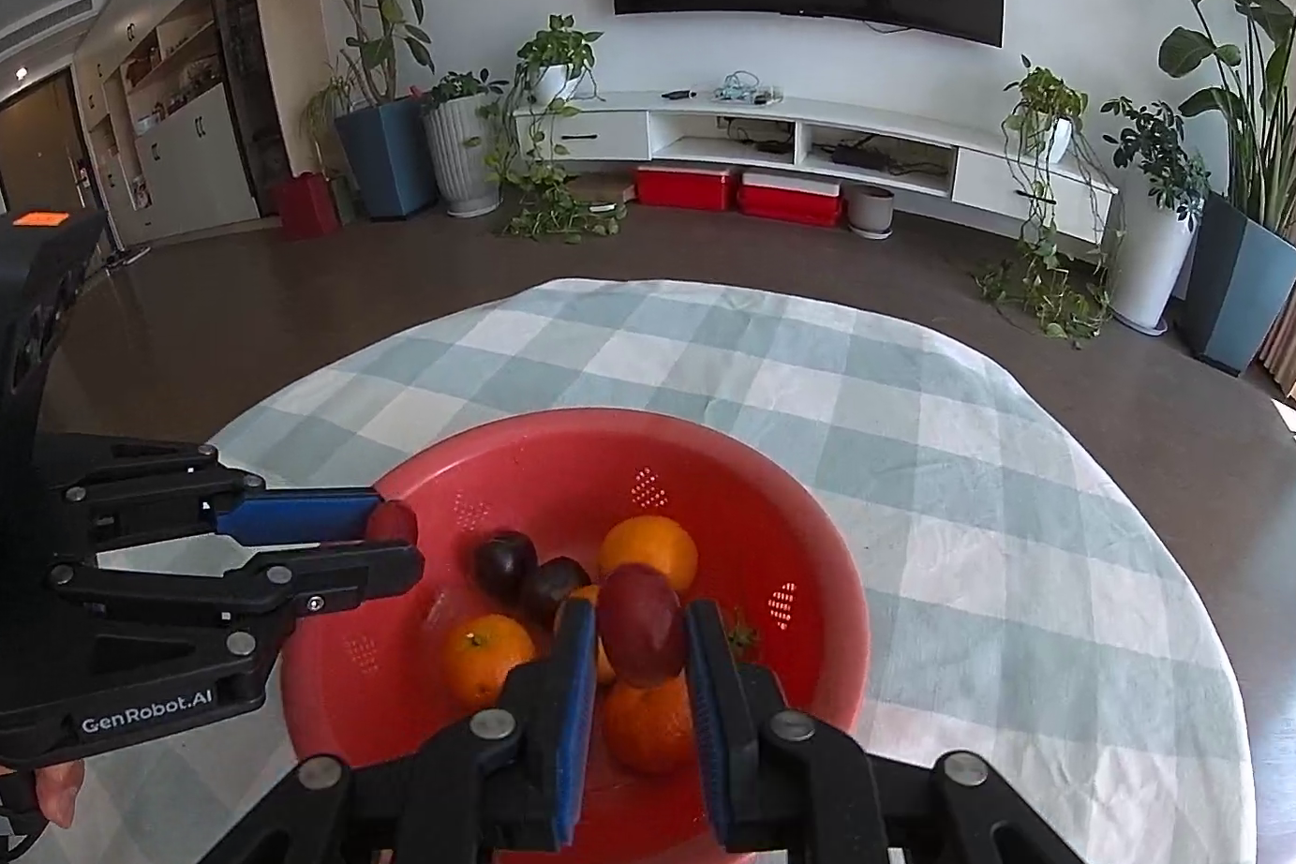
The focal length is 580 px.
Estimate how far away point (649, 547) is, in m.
0.220
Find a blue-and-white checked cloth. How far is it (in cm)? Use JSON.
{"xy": [1038, 626], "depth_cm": 21.0}
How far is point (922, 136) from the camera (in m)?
1.334
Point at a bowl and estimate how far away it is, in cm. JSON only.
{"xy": [559, 474], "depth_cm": 25.1}
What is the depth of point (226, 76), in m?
1.969
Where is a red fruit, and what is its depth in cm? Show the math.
Location: (643, 634)
Endpoints: (630, 564), (650, 687)
Span in pixels = √((650 − 630)² + (687 − 564)²) = 125 px
Actual span ≈ 2.7 cm
Depth = focal length × actual span ÷ span in pixels = 580 × 2.7 ÷ 125 = 12.5 cm
